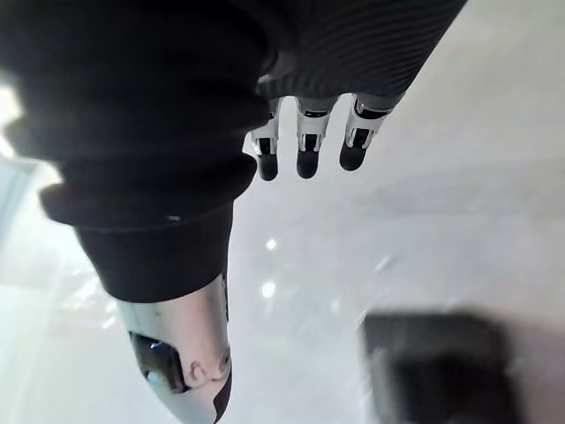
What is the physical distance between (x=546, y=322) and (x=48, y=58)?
0.189m

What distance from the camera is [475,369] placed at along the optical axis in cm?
12.9

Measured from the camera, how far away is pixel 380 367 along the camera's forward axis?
0.514ft

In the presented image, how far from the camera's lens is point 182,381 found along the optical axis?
74 millimetres

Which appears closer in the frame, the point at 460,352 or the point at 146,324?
the point at 146,324

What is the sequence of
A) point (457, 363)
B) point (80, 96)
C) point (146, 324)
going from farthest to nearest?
point (457, 363) > point (146, 324) > point (80, 96)

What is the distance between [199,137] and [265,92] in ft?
0.099

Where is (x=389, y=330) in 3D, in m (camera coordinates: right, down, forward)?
(0.069, 0.065, 0.160)

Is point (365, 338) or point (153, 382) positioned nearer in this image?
point (153, 382)

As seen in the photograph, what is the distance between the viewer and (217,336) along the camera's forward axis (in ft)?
0.248

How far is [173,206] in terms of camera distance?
0.051 meters

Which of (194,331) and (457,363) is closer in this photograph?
(194,331)

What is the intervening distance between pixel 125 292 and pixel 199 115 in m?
0.041

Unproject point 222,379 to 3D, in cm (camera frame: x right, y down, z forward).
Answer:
(-1.6, 5.0, 8.4)

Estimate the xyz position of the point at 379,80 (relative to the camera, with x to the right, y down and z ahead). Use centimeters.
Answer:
(2.8, -3.8, 7.1)

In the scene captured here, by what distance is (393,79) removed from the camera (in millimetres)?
72

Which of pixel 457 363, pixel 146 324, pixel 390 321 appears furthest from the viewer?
pixel 390 321

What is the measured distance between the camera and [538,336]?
119 mm

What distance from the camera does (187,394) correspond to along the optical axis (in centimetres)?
7.6

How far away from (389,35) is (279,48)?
2.4 cm

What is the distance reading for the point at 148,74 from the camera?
41 millimetres

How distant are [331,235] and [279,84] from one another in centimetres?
15.9

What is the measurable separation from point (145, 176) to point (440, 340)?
16.2 centimetres
